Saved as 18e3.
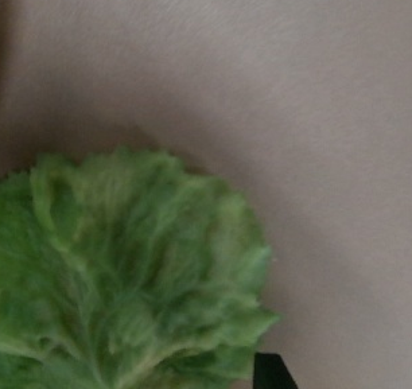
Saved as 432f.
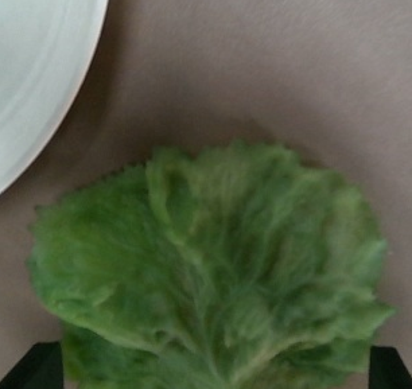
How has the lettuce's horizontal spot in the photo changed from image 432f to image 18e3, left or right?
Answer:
Left
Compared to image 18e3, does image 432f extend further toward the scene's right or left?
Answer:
Left
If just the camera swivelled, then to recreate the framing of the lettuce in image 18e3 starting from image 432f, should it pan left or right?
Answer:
Right
